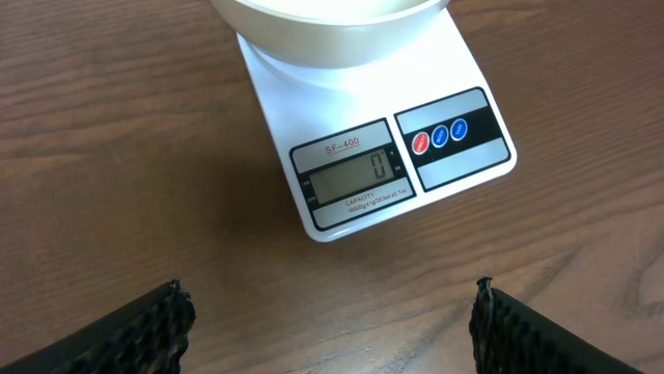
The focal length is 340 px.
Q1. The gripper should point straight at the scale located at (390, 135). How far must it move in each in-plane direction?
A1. Right by 3.7 cm and up by 0.5 cm.

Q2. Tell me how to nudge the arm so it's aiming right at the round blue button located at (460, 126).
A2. Right by 8.5 cm and up by 1.0 cm.

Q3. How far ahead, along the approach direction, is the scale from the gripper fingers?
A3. 14.3 cm.

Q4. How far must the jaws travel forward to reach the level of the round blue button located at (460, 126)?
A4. 15.1 cm.

